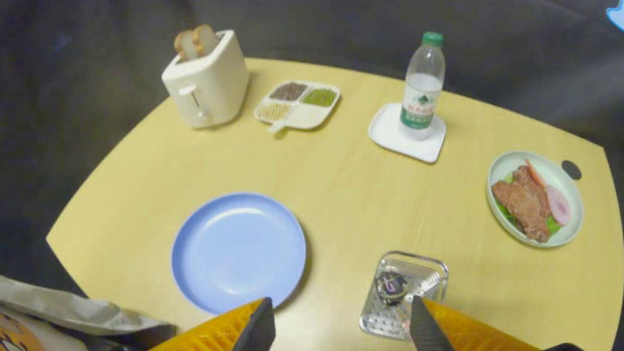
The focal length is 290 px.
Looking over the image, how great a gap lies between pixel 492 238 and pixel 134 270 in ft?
1.95

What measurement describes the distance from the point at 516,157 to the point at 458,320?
0.45 m

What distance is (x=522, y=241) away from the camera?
331 mm

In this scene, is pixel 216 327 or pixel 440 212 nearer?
pixel 216 327

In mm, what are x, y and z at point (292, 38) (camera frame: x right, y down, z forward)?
(-68, -449, 738)

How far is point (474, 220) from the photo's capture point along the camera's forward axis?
0.38 metres

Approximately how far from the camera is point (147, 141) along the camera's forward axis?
61.0cm

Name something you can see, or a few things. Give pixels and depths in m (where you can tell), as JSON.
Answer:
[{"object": "yellow table", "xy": [345, 207], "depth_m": 0.431}, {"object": "empty blue plate", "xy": [239, 251], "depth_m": 0.400}, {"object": "wire cutlery holder", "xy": [403, 295]}]

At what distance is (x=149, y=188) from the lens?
514 millimetres

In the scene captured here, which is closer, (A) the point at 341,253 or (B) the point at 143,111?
(A) the point at 341,253

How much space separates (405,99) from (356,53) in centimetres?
33.4

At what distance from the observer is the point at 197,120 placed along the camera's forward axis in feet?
1.89

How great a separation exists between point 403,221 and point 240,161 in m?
0.31

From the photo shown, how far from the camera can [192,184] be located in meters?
0.50

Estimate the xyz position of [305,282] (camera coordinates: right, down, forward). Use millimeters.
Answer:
(-12, 165, 364)

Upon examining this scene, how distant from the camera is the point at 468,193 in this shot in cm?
41.5

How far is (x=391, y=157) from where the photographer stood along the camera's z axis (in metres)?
0.48

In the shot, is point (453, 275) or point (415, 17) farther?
point (415, 17)
